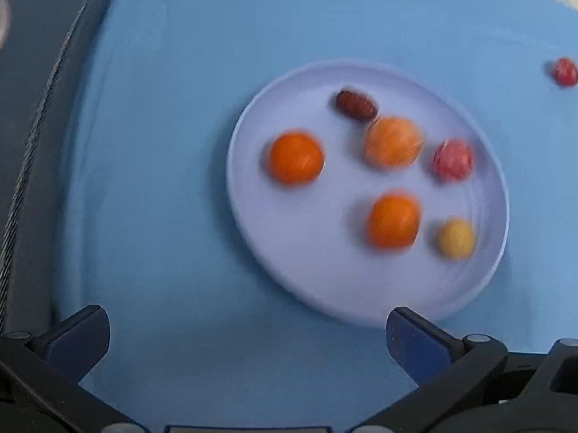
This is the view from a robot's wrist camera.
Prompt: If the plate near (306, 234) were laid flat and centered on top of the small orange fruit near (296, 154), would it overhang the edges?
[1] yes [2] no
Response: [1]

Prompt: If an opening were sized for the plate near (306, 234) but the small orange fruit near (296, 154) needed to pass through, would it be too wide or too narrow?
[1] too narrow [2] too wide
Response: [2]

